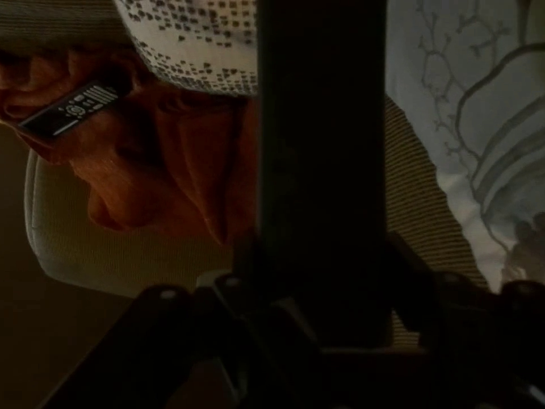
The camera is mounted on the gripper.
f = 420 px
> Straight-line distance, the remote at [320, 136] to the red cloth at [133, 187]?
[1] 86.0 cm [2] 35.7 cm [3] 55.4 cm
3
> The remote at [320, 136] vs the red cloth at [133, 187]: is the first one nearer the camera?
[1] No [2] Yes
2
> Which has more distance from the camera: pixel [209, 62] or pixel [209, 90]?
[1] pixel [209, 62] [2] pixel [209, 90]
2
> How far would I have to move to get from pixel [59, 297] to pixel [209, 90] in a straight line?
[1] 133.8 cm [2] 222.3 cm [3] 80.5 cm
1
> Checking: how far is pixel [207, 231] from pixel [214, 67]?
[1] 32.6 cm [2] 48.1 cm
2
